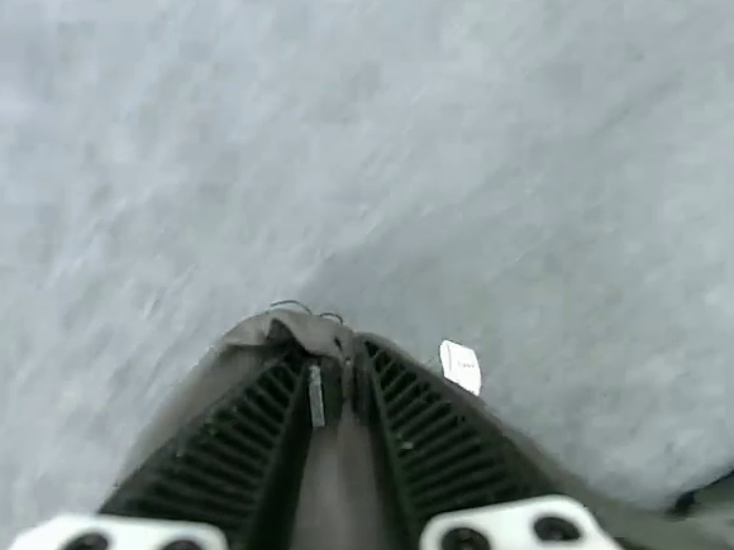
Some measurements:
Is point column 86, row 12 less than 85 millimetres from the camera?

No

Which is nearer to the camera, would you say: point column 48, row 13 or point column 668, row 325?

point column 48, row 13

In terms of depth, which comes first from the camera: point column 327, row 338 or point column 109, row 128?

Closer: point column 327, row 338

closest to cam between point column 56, row 130 and point column 514, row 328?

The nearer one is point column 56, row 130.

How far does point column 56, row 130 sit from point column 327, row 338?

About 93 millimetres.

